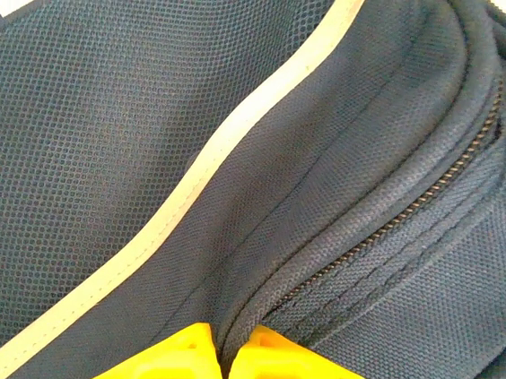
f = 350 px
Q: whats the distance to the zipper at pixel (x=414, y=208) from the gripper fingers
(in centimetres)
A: The zipper at pixel (x=414, y=208) is 5.7 cm away.
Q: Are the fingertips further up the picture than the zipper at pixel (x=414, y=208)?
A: No.
